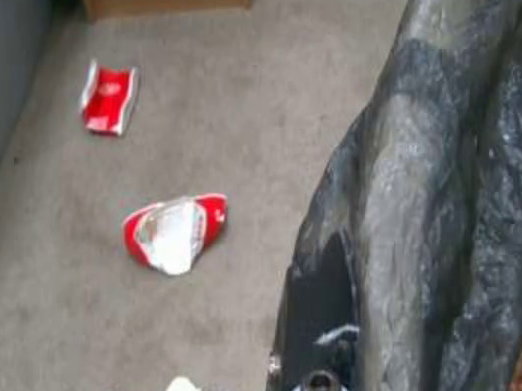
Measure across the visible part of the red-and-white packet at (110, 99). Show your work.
Physical span ≈ 10.3 cm
Edge pixels: (81, 94), (133, 103)
Span in pixels = sqrt((133 - 81)^2 + (103 - 94)^2) = 53 px
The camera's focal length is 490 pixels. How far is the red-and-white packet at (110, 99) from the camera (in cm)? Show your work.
Distance = focal length * physical span / span in pixels = 490 * 10.3 / 53 = 95.2 cm
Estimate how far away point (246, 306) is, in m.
0.669
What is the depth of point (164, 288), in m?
0.697
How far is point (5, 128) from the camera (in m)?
0.912
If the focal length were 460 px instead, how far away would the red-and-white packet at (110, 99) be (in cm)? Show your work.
Distance = focal length * physical span / span in pixels = 460 * 10.3 / 53 = 89.4 cm
